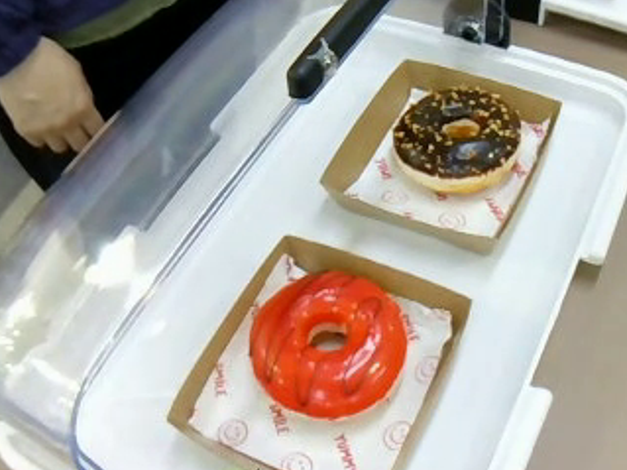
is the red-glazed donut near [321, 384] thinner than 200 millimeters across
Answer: yes
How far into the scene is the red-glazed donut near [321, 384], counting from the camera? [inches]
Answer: about 15 inches
